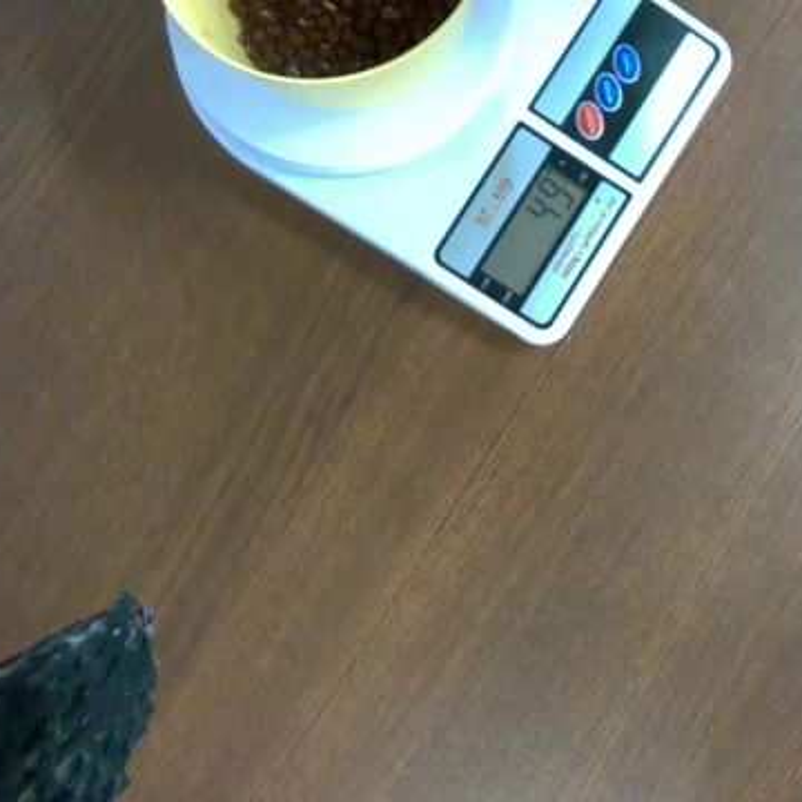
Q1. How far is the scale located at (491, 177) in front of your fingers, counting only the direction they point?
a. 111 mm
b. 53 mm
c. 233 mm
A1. c.

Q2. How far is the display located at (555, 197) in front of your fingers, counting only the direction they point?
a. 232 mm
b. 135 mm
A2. a.

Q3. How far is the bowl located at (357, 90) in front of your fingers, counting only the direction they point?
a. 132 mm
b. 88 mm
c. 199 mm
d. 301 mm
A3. c.

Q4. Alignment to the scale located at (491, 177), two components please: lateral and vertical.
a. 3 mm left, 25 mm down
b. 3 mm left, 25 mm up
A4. b.

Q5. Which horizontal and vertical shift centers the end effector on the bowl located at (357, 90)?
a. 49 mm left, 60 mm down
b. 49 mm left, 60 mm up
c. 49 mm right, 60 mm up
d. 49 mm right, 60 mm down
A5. b.

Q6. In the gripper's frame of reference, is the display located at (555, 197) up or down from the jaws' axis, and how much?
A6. 18 mm up.

